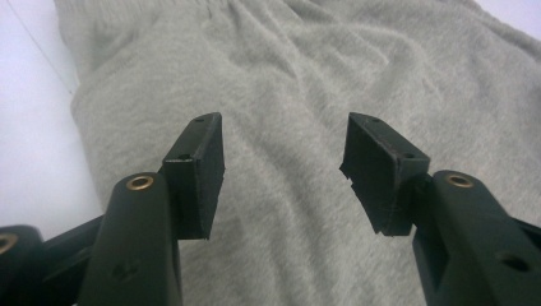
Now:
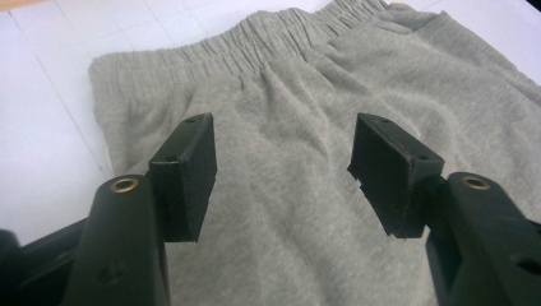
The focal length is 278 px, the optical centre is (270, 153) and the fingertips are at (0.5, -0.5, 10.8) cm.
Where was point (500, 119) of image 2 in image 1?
[466, 49]
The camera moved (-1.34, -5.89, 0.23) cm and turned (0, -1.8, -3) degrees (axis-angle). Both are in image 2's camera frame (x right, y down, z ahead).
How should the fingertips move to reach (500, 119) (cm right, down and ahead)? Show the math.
In image 1: (466, 49)
Lens distortion: small
Corrected for the turn = (466, 49) rotated by (0, 1.8, 3) degrees = (485, 57)
Disparity in y = 57 - 119 = -62 px
Pixels from centre = 57 - 153 = -96 px
Depth = (focal length * move down - pixels from centre * move ahead) / disparity = (278 * (-5.89) - (-96) * 0.23) / (-62) = (-1637.42 - (-22.08)) / (-62) = -1615.34 / (-62) = 26.1 cm
Right of the camera: about 21.9 cm
Down from the camera: about -3.3 cm
From the fingertips = (right, down, depth) - fingertips = (21.9, -3.3, 26.1) - (0.5, -0.5, 10.8) = (21.4, -2.8, 15.3) cm
Is that point where the fingertips would close? no
